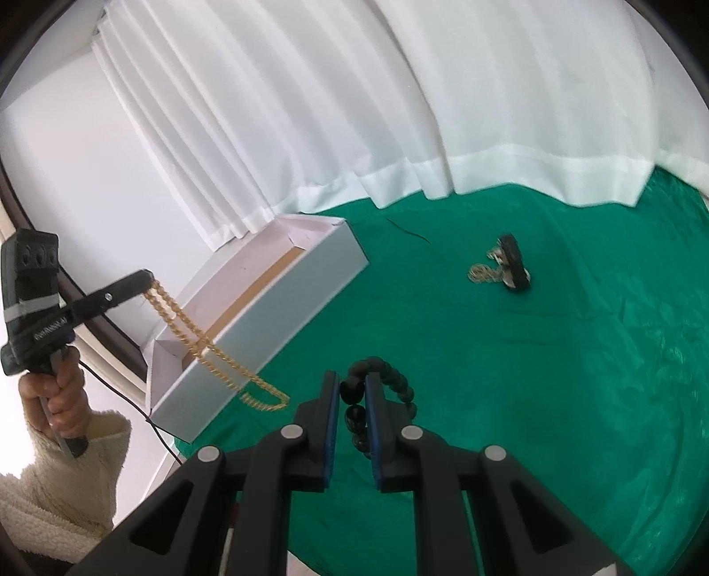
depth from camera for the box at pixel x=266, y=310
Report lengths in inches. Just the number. 16.1
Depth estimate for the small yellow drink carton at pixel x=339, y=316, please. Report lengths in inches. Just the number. Can't see any small yellow drink carton.
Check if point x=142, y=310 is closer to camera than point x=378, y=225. No.
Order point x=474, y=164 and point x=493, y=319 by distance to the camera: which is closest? point x=493, y=319
